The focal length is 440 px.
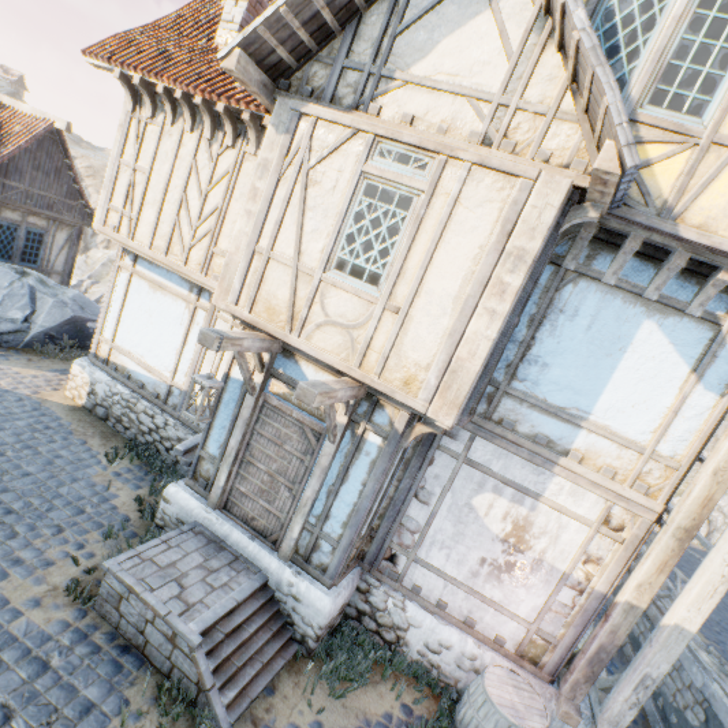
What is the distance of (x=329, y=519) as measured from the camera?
6167 mm

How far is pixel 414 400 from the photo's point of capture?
5428 mm

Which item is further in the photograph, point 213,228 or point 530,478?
point 213,228

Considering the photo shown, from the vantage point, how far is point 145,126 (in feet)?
28.6

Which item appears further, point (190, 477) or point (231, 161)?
point (231, 161)

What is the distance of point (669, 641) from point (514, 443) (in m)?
3.15

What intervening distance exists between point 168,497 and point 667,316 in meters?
7.66

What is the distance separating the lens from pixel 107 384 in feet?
32.3

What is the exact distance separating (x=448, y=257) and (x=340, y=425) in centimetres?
257

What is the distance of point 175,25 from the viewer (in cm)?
932

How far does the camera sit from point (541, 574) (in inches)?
241

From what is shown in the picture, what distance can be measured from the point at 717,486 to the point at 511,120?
5011 mm

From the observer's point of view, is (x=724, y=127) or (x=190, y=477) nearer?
(x=724, y=127)

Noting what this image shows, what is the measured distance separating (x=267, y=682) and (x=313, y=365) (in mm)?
4186

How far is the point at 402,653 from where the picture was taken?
21.1ft

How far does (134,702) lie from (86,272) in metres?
45.1

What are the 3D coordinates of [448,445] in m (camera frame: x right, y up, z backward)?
(1.26, -1.24, -6.47)

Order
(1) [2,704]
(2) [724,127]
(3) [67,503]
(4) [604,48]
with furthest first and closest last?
(3) [67,503] → (4) [604,48] → (2) [724,127] → (1) [2,704]

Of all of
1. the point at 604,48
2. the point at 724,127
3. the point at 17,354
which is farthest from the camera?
the point at 17,354

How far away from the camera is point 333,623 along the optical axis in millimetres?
6522

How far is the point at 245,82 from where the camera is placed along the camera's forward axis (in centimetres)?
600

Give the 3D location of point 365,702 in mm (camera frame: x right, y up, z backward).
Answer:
(15, -4687, -5734)

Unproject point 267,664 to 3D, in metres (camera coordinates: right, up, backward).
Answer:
(-1.30, -4.02, -5.56)
